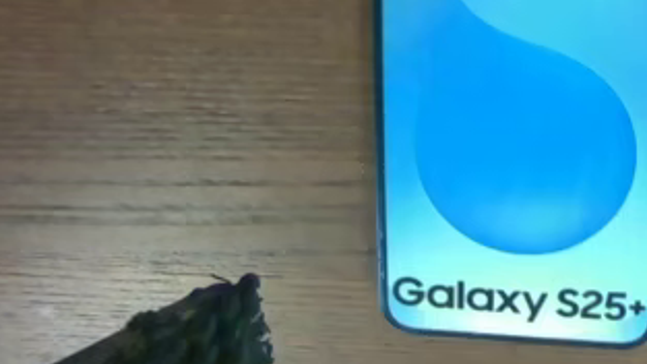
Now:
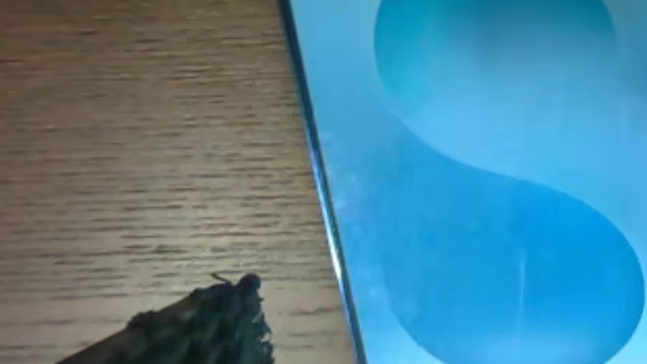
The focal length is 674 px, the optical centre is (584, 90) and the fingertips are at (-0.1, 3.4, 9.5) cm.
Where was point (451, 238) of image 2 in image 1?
[480, 102]
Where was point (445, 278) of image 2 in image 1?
[471, 139]
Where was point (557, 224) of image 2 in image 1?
[569, 96]
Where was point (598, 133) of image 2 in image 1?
[609, 11]
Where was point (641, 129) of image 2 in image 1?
[644, 10]
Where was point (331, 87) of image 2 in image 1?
out of view
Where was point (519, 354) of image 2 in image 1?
[522, 223]
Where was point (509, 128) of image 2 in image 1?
[540, 3]
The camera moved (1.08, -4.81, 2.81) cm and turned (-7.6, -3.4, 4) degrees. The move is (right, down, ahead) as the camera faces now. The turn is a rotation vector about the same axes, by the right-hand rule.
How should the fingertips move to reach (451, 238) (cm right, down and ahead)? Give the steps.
Match in image 1: (480, 102)
Lens distortion: small
Corrected for the turn = (480, 102) rotated by (7.6, 3.4, -4) degrees = (518, 18)
Parallax in y = 18 − 238 = -220 px
Pixels from centre = 18 − 90 = -72 px
Depth = (focal length × move down − pixels from centre × move ahead) / parallax = (674 × (-4.81) − (-72) × 2.81) / (-220) = (-3241.94 − (-202.32)) / (-220) = -3039.62 / (-220) = 13.8 cm
Right of the camera = (x − centre x) × depth / focal length = (451 − 584) × 13.8 / 674 = -2.7 cm
Down from the camera = (y − centre y) × depth / focal length = (238 − 90) × 13.8 / 674 = 3.0 cm
From the fingertips = (right, down, depth) − fingertips = (-2.7, 3.0, 13.8) − (-0.1, 3.4, 9.5) = (-2.6, -0.4, 4.3) cm
If I closed now, would that point be between the fingertips? no
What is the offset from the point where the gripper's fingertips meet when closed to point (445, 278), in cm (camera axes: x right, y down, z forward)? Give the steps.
Match in image 1: (471, 139)
Lens distortion: small
Corrected for the turn = (471, 139) rotated by (7.6, 3.4, -4) degrees = (512, 56)
Parallax in y = 56 − 278 = -222 px
Pixels from centre = 56 − 90 = -34 px
Depth = (focal length × move down − pixels from centre × move ahead) / parallax = (674 × (-4.81) − (-34) × 2.81) / (-222) = (-3241.94 − (-95.54)) / (-222) = -3146.4 / (-222) = 14.2 cm
Right of the camera = (x − centre x) × depth / focal length = (445 − 584) × 14.2 / 674 = -2.9 cm
Down from the camera = (y − centre y) × depth / focal length = (278 − 90) × 14.2 / 674 = 4.0 cm
From the fingertips = (right, down, depth) − fingertips = (-2.9, 4.0, 14.2) − (-0.1, 3.4, 9.5) = (-2.8, 0.6, 4.7) cm
If I closed now, would that point be between the fingertips? no
